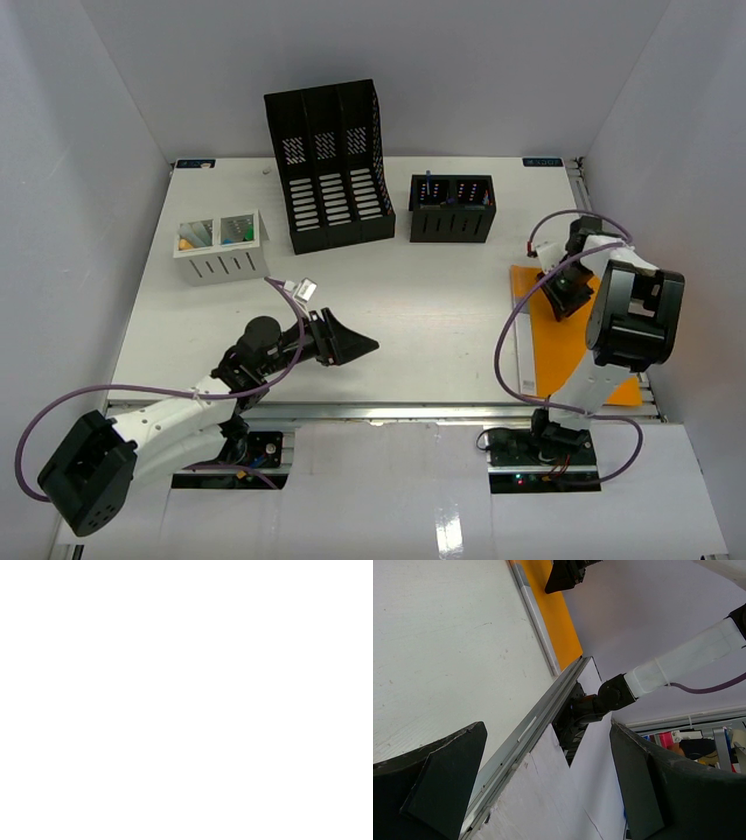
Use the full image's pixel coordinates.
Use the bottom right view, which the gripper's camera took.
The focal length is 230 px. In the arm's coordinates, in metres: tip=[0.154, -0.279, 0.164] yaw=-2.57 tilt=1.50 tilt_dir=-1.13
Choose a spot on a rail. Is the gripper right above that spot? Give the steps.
Rail: pixel (543, 714)
Where the gripper would land: (413, 760)
Gap right in the picture ~ 0.208 m
Gap up in the picture ~ 0.143 m
Picture right, in the arm's axes = (cos(yaw), sin(yaw)) = (cos(-2.57), sin(-2.57)) = (-0.841, -0.541)
Picture up, in the arm's axes = (-sin(yaw), cos(yaw)) = (0.541, -0.841)
Move = gap right * picture right + gap up * picture up = 0.208 * (-0.841, -0.541) + 0.143 * (0.541, -0.841) = (-0.098, -0.233) m
Target = tip + move = (0.154, -0.279) + (-0.098, -0.233) = (0.056, -0.512) m
Length of the move = sqrt((-0.098)**2 + (-0.233)**2) = 0.253 m
Lined up (within 0.02 m)? 0.253 >= 0.02, so no
